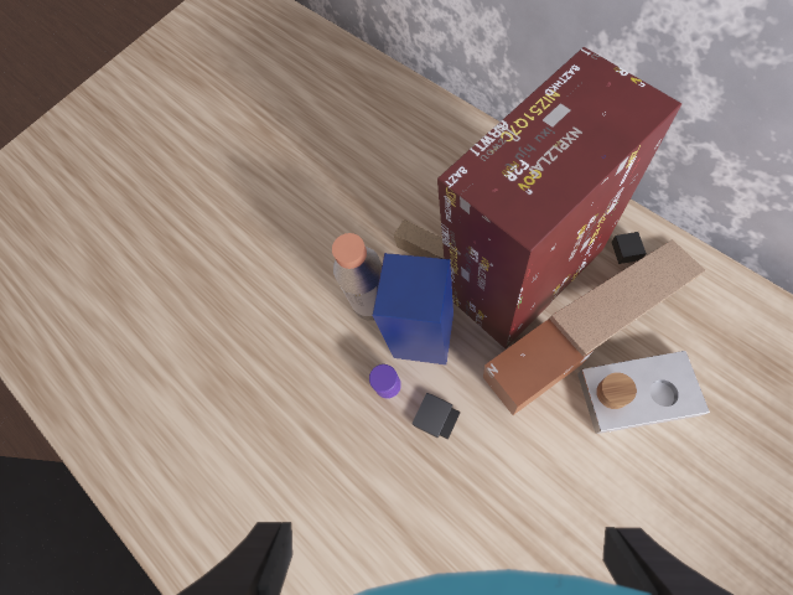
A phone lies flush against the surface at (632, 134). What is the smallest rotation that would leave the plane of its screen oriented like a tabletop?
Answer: About 0°.
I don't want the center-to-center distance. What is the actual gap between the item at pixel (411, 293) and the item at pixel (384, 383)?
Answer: About 0.016 meters.
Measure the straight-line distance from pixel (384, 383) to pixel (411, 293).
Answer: About 0.124 meters.
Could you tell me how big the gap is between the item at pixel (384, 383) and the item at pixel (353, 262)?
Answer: About 0.061 meters.
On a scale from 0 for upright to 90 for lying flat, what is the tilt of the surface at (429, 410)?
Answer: About 90°.
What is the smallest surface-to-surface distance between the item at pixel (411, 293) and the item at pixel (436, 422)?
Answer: About 0.034 meters.
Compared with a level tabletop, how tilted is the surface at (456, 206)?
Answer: About 90°.
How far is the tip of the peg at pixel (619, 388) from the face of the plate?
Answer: About 0.022 meters.
